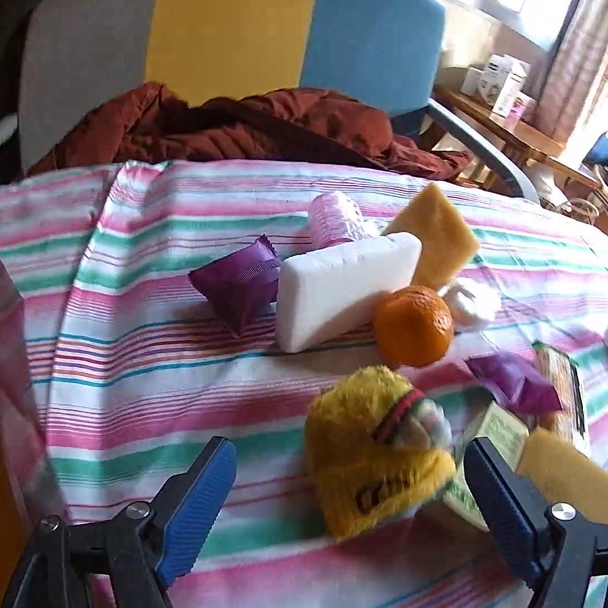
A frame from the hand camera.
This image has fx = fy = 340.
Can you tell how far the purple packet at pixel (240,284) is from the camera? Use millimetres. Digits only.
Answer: 188
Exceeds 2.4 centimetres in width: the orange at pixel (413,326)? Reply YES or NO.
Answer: YES.
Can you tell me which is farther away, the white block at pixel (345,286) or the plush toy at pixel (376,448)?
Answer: white block
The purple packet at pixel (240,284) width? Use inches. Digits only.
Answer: 2.0
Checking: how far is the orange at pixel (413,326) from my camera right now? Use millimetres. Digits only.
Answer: 194
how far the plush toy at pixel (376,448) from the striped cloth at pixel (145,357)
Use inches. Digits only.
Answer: 5.4
